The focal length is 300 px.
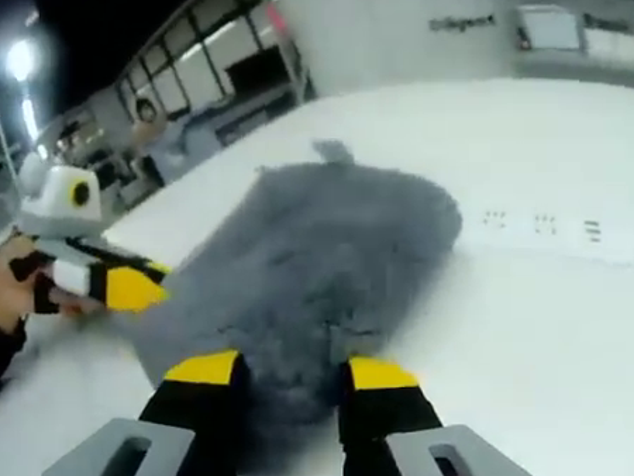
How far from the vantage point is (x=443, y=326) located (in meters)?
0.154

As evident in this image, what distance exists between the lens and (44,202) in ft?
0.583

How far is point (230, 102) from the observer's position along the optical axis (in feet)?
7.814

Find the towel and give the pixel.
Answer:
(307, 264)

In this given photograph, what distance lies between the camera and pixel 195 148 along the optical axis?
6.881 ft

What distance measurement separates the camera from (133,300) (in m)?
0.183

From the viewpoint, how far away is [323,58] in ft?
7.749

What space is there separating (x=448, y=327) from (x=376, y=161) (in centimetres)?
25.7

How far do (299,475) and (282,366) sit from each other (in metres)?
0.063

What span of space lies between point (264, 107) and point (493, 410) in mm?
2474

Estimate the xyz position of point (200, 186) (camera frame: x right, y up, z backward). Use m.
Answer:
(-0.215, 0.095, -0.521)

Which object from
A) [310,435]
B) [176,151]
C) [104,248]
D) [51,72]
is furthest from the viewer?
[51,72]

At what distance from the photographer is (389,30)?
1.952 metres

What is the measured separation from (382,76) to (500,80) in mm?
1984

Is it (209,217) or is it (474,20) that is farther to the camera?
(474,20)

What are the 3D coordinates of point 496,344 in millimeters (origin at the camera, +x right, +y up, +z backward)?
(97, -57, -131)

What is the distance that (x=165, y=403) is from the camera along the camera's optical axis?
70 millimetres

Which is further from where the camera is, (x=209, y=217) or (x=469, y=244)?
(x=209, y=217)
